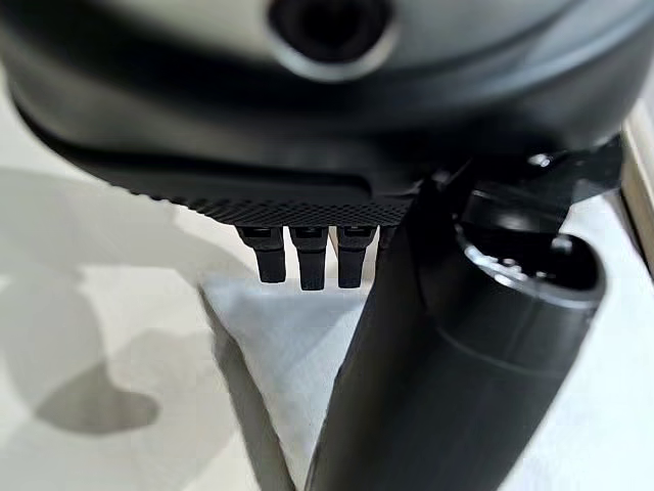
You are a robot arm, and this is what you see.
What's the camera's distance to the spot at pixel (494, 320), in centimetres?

5.5 centimetres

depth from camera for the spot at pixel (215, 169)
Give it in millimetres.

61 millimetres

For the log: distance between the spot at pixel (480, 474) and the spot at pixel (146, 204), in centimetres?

23.6 centimetres

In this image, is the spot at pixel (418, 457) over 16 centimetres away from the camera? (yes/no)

no

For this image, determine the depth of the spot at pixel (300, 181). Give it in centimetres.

6.4 centimetres

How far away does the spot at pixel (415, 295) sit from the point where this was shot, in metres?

0.062 metres

